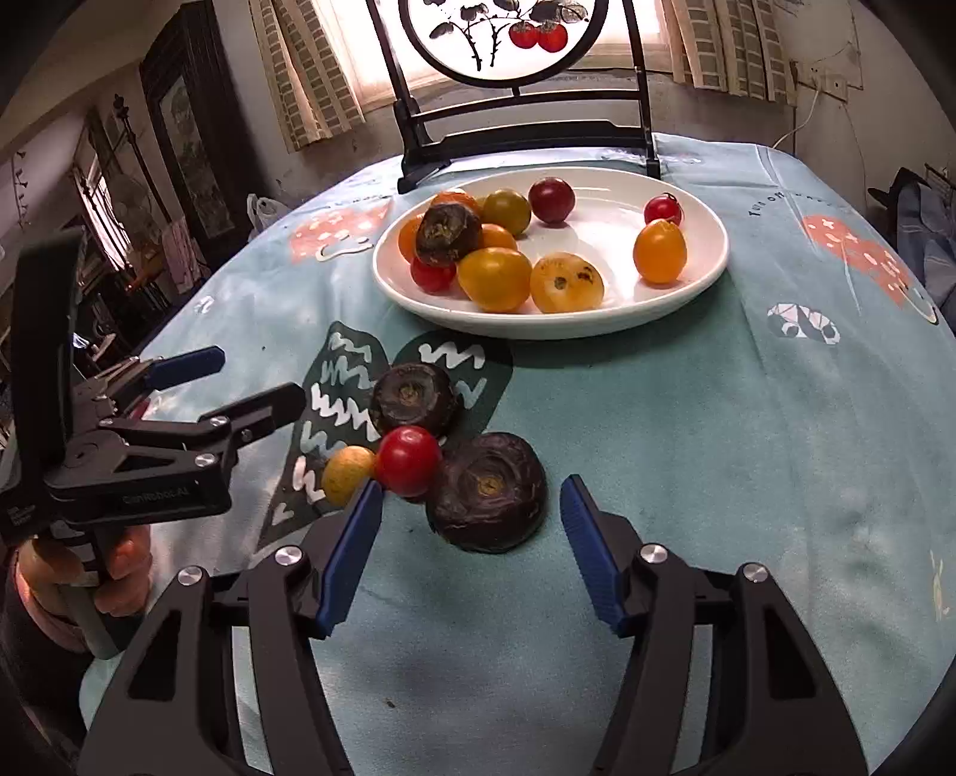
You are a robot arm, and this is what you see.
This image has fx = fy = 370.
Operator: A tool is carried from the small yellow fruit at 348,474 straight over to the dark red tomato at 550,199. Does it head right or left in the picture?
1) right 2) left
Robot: 1
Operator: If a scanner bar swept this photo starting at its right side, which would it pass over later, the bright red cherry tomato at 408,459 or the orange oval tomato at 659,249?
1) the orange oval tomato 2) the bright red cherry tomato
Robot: 2
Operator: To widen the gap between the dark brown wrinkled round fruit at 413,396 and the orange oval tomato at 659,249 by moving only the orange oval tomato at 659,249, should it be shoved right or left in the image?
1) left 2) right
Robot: 2
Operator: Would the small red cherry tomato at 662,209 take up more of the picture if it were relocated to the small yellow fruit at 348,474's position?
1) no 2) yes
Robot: 2
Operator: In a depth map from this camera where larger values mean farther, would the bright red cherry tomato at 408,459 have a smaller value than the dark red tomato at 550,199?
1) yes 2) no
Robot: 1
